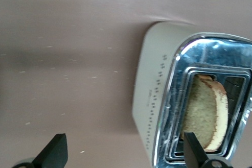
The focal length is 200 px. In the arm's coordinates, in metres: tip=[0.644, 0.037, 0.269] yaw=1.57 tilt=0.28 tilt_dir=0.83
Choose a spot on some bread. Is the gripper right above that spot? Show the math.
Bread: pixel (207, 112)
Spot straight below the gripper: (105, 55)
Offset right in the picture ≈ 0.120 m
Offset up in the picture ≈ -0.035 m
Picture right, in the arm's axes = (cos(yaw), sin(yaw)) = (cos(1.57), sin(1.57)) = (0.001, 1.000)
Picture up, in the arm's axes = (-sin(yaw), cos(yaw)) = (-1.000, 0.001)
Move = offset right × picture right + offset up × picture up = 0.120 × (0.001, 1.000) + (-0.035) × (-1.000, 0.001) = (0.035, 0.120) m
New position = tip + move = (0.644, 0.037) + (0.035, 0.120) = (0.679, 0.157) m
Length of the move = √(0.035² + 0.120²) = 0.125 m
Lined up (within 0.02 m)? 0.125 ≥ 0.02, so no
